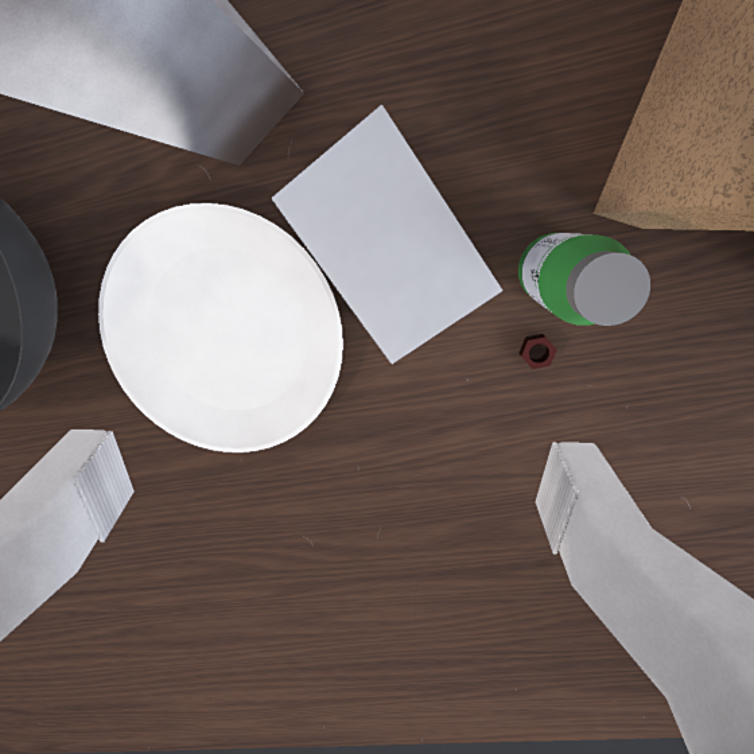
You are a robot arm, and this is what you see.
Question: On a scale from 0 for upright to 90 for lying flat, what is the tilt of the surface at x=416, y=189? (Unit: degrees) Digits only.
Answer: 90

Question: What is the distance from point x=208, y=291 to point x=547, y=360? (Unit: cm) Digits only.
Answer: 22.8

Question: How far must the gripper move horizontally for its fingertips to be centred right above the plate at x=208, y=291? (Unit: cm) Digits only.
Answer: 11.8

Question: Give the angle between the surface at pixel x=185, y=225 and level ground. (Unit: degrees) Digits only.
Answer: 32

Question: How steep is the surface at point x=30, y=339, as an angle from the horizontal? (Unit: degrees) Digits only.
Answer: 86

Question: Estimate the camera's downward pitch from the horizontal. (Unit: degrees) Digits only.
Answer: 71

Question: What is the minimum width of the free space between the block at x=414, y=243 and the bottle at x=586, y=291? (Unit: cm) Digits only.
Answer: 1.8

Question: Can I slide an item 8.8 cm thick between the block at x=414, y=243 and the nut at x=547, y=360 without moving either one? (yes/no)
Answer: No

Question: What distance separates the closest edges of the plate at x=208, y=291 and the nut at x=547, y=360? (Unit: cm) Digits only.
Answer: 11.4

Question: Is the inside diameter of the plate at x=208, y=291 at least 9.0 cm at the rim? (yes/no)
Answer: Yes

